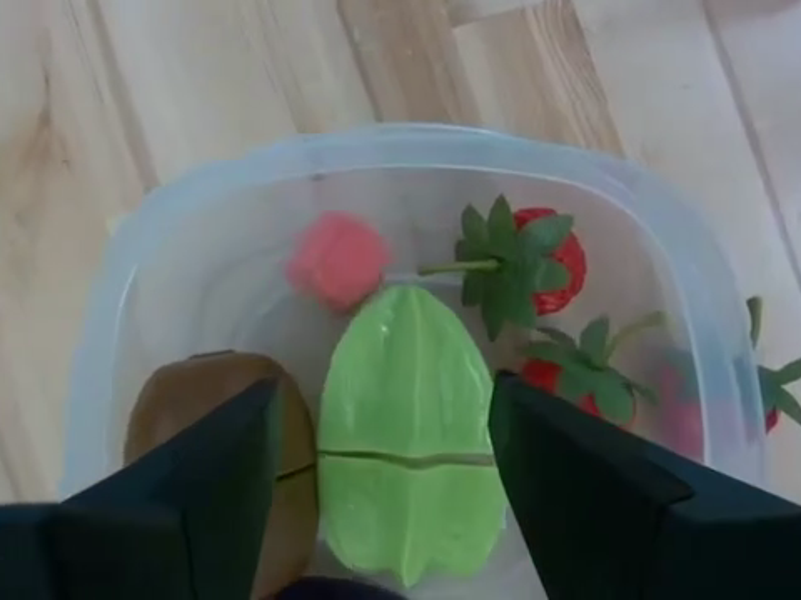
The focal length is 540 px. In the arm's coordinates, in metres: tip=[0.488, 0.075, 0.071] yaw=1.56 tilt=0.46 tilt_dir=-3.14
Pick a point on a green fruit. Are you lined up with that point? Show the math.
Green fruit: at (409, 477)
Spot straight below the gripper: (372, 393)
Gap right in the picture: about 0.008 m
Gap up in the picture: about -0.021 m
Picture right, in the arm's axes = (cos(yaw), sin(yaw)) = (cos(1.56), sin(1.56)) = (0.011, 1.000)
Picture up, in the arm's axes = (-sin(yaw), cos(yaw)) = (-1.000, 0.011)
Move = gap right * picture right + gap up * picture up = 0.008 * (0.011, 1.000) + (-0.021) * (-1.000, 0.011) = (0.021, 0.008) m
New position = tip + move = (0.488, 0.075) + (0.021, 0.008) = (0.509, 0.083) m
Length of the move = sqrt(0.021^2 + 0.008^2) = 0.022 m
Lined up (within 0.02 m)? 0.022 >= 0.02, so no
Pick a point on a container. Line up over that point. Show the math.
Container: at (194, 297)
Spot straight below the gripper: (372, 393)
Gap right in the picture: about -0.055 m
Gap up in the picture: about 0.029 m
Picture right, in the arm's axes = (cos(yaw), sin(yaw)) = (cos(1.56), sin(1.56)) = (0.011, 1.000)
Picture up, in the arm's axes = (-sin(yaw), cos(yaw)) = (-1.000, 0.011)
Move = gap right * picture right + gap up * picture up = -0.055 * (0.011, 1.000) + 0.029 * (-1.000, 0.011) = (-0.030, -0.055) m
New position = tip + move = (0.488, 0.075) + (-0.030, -0.055) = (0.458, 0.020) m
Length of the move = sqrt((-0.030)^2 + (-0.055)^2) = 0.063 m
Lined up to begin with (within 0.02 m)? 0.063 >= 0.02, so no
